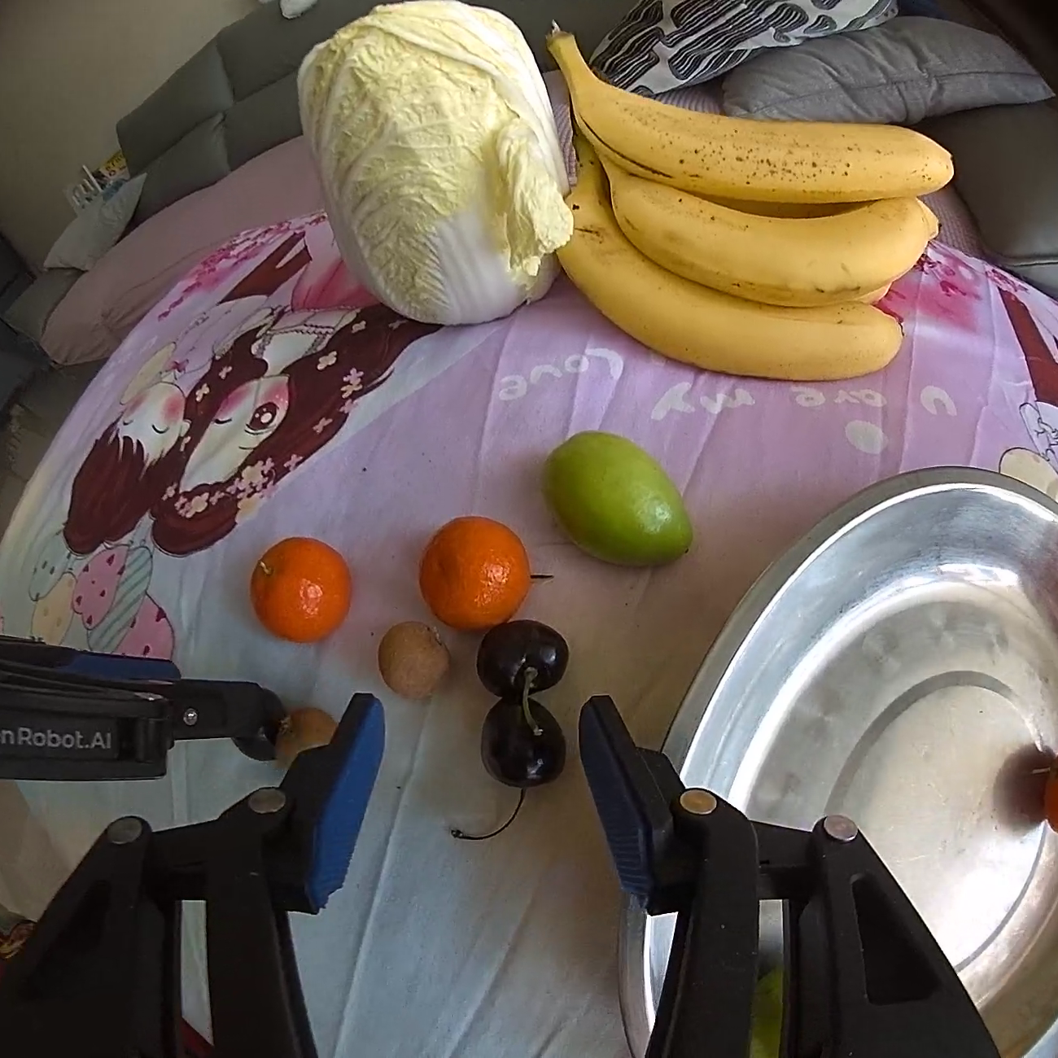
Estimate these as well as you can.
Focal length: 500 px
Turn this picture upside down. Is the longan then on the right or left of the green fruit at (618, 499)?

right

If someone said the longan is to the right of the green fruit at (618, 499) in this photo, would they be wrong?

yes

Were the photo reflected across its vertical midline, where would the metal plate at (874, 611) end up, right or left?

left

